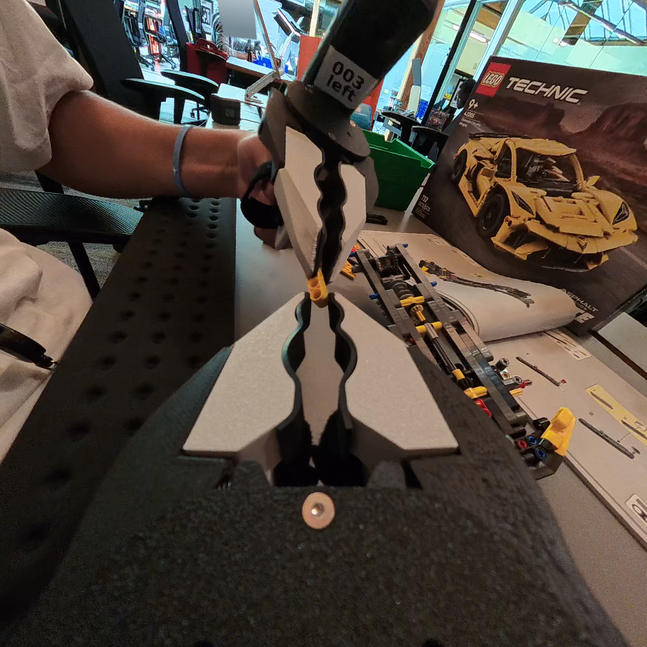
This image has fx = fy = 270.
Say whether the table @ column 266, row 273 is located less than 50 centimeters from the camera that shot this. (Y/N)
Y.
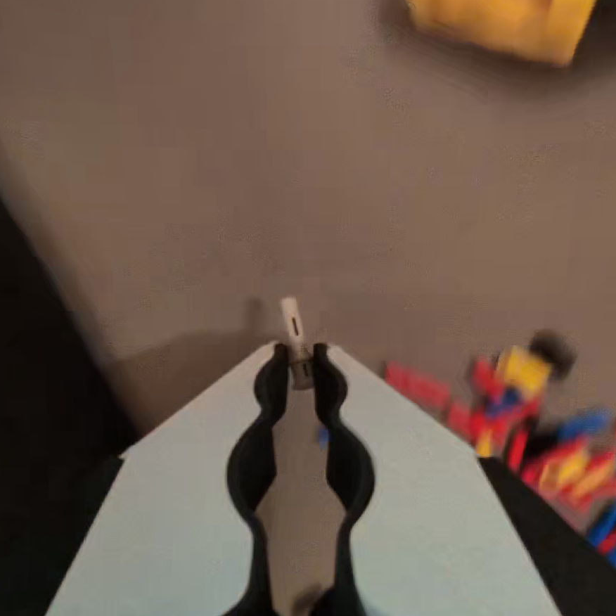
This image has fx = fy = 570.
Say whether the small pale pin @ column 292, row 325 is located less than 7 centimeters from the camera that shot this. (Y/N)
N.
